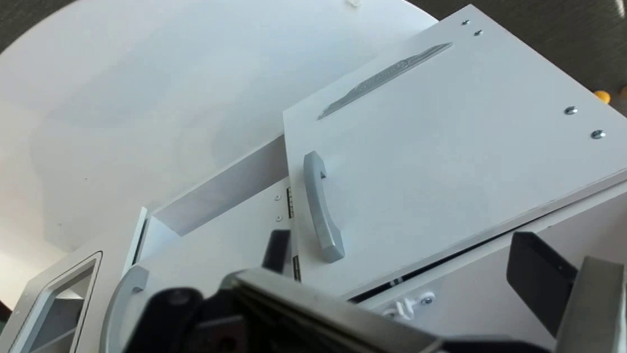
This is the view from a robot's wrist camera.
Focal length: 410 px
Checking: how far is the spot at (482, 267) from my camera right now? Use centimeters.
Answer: 27.7
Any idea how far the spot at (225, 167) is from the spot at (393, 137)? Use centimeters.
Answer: 28.1
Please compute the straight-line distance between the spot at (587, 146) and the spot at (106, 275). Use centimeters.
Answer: 53.4
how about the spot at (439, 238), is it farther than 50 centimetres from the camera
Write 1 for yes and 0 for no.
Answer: 0
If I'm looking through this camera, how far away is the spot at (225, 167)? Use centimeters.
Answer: 57.5
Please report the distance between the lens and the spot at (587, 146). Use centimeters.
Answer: 26.6
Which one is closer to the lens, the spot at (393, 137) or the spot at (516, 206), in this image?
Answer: spot at (516, 206)
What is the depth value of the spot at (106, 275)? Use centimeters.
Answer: 52.5
